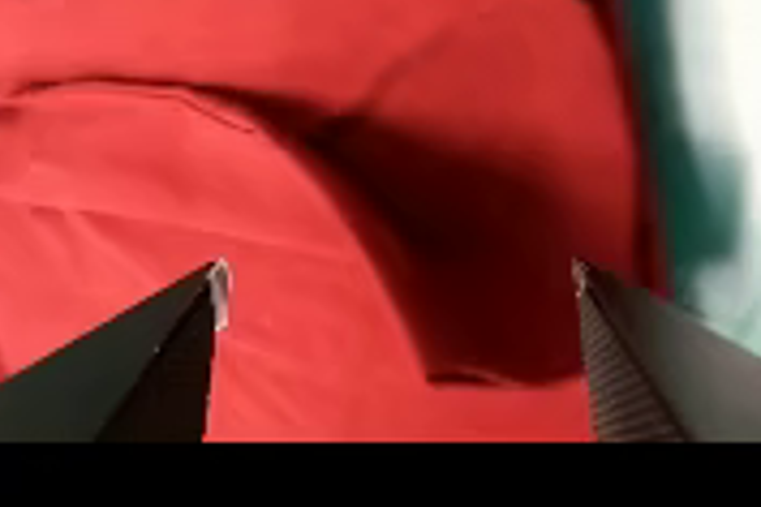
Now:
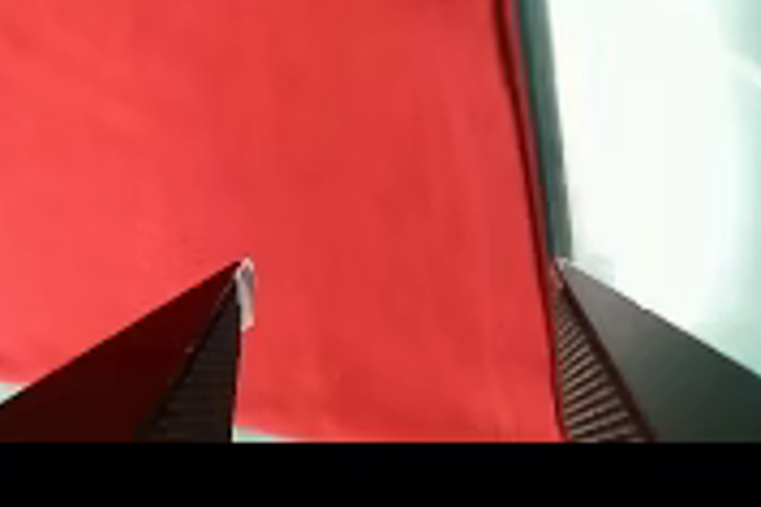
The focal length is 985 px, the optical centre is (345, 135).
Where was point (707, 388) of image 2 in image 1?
on the gripper
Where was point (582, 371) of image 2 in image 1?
on the gripper
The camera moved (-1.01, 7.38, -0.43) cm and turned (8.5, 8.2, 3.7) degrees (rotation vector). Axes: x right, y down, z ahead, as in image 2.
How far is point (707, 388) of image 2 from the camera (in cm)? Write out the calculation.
In image 1: it moves with the camera, so can't triangulate
Estimated depth ≈ 11.8 cm
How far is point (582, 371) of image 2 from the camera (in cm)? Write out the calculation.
In image 1: it moves with the camera, so can't triangulate
Estimated depth ≈ 15.5 cm
